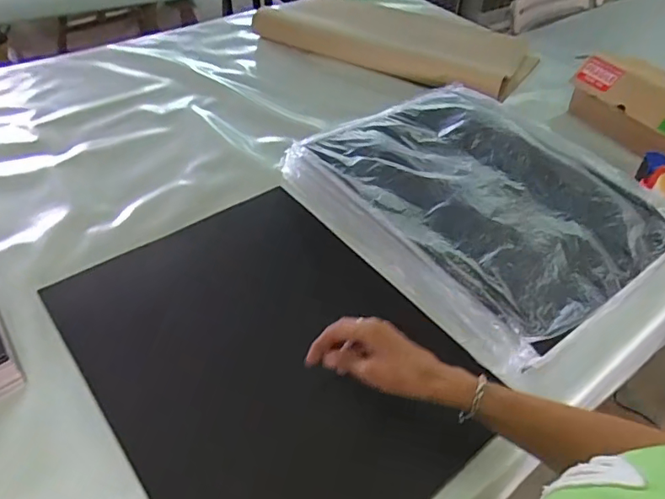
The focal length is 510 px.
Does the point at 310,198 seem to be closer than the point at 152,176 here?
Yes

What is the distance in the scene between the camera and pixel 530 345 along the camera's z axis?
23.65 inches

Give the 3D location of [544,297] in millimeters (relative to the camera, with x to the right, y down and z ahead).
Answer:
(279, 63, 666)

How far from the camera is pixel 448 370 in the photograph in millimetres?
476

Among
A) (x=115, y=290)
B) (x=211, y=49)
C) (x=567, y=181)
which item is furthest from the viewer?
(x=211, y=49)

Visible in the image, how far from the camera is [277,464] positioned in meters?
0.592

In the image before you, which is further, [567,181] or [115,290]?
[567,181]

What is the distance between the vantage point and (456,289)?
0.666 meters

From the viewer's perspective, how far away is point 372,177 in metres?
0.821

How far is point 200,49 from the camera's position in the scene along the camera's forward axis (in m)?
1.298

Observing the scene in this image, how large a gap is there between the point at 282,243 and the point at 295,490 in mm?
354

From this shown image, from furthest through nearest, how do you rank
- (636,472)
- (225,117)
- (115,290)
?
1. (225,117)
2. (115,290)
3. (636,472)

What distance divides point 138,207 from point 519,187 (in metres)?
0.613

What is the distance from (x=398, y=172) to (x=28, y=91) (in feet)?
2.905

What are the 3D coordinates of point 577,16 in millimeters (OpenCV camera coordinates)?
(991, -942, 2034)

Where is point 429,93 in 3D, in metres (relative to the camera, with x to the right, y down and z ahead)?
(0.205, -0.328, 1.075)

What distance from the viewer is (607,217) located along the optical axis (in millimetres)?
784

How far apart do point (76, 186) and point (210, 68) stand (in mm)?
463

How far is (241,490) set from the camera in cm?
58.2

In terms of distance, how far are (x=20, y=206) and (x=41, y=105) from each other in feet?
1.381

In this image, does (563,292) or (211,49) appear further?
(211,49)

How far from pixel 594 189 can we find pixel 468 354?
403 millimetres

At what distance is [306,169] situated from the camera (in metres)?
0.851
